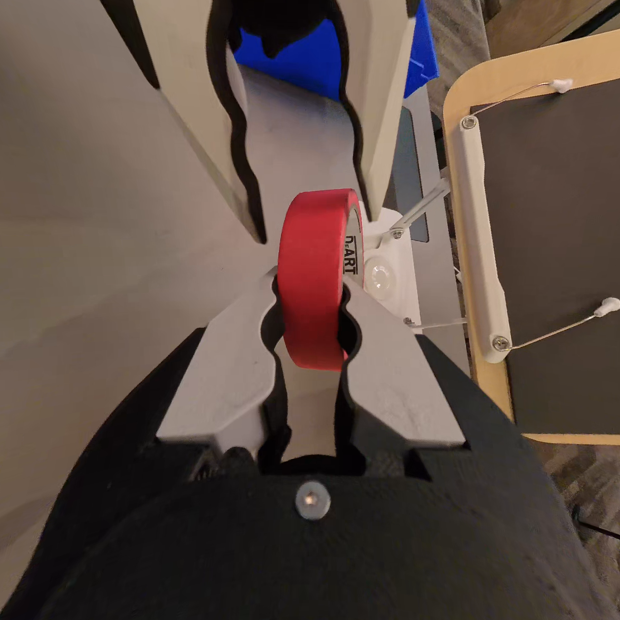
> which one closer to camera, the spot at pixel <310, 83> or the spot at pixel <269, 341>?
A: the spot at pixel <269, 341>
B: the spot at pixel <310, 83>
A
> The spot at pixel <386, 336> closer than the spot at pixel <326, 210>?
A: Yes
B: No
A
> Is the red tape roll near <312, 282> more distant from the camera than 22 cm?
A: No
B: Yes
A
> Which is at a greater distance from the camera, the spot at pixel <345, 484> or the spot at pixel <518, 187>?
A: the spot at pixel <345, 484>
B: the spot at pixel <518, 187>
B
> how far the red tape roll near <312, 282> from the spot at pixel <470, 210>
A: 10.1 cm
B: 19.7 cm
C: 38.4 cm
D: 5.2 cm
B
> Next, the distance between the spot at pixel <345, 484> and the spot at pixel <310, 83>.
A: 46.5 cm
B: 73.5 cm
A
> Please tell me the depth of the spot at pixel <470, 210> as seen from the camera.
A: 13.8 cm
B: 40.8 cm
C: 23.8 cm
C
